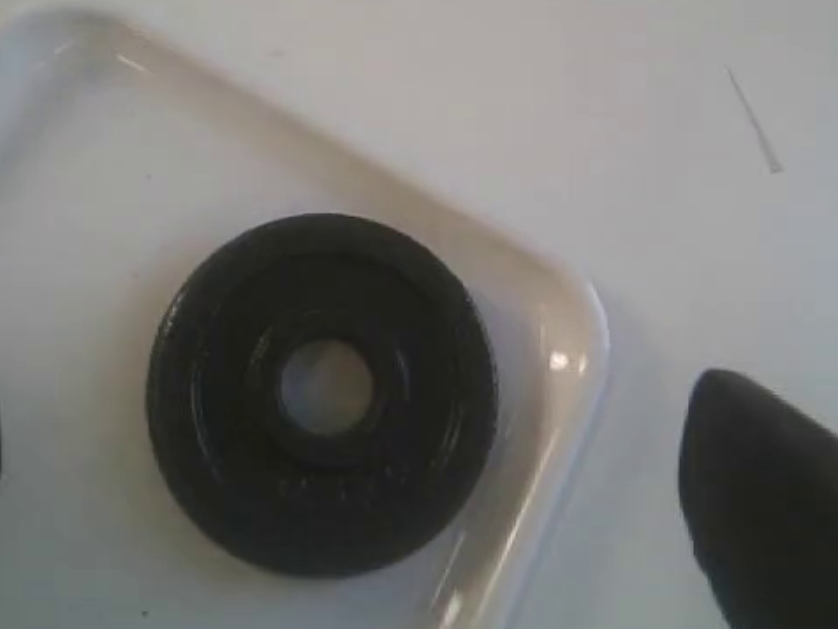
Would you mind estimating how wide the black plate at (321, 392) is?
Answer: Measured across, the black plate at (321, 392) comes to 90 mm.
Calculate the distance from the tray at (67, 189) to the black plate at (321, 392).
Answer: Straight-line distance, the tray at (67, 189) to the black plate at (321, 392): 93 mm.
